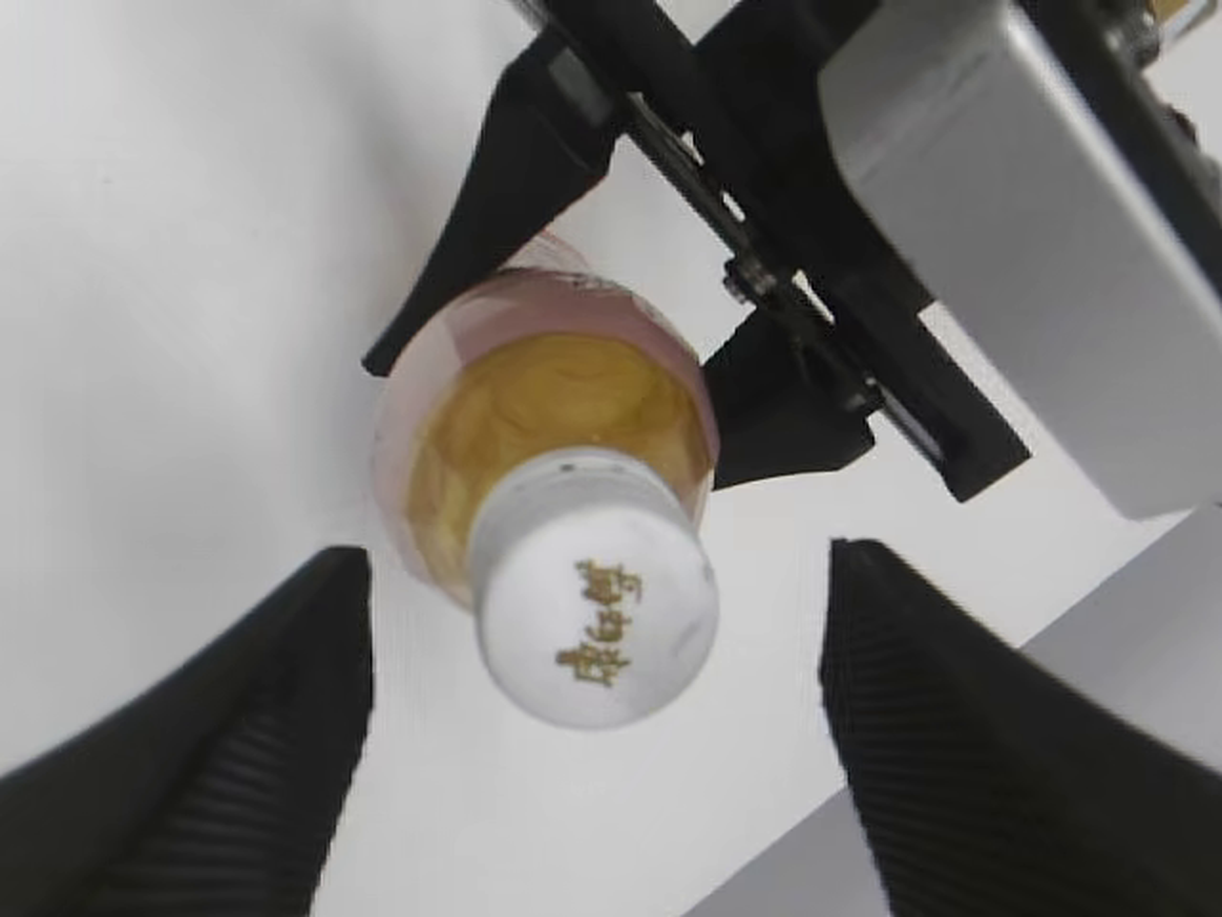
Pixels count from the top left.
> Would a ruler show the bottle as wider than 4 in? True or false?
false
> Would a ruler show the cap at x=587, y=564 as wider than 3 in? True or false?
false
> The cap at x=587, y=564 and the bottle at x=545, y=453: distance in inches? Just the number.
1
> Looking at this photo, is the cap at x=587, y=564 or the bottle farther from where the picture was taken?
bottle
